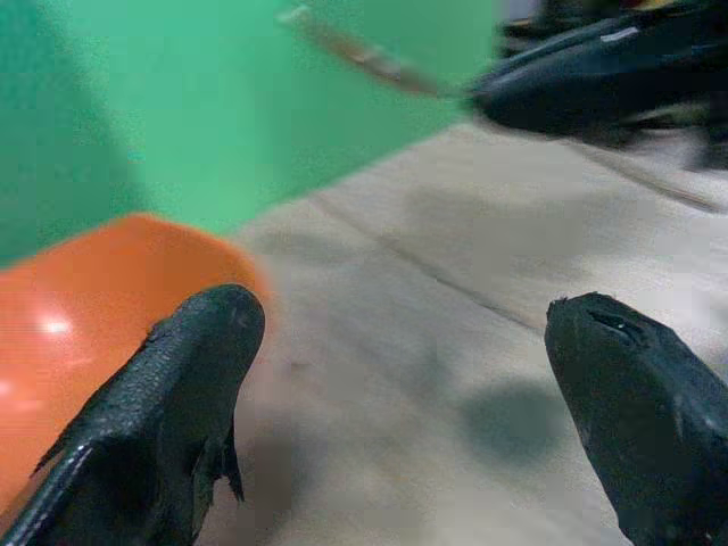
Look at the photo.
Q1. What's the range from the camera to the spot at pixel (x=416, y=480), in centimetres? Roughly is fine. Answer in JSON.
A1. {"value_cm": 21}

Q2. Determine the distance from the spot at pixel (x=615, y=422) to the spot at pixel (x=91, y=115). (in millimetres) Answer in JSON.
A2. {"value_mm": 320}

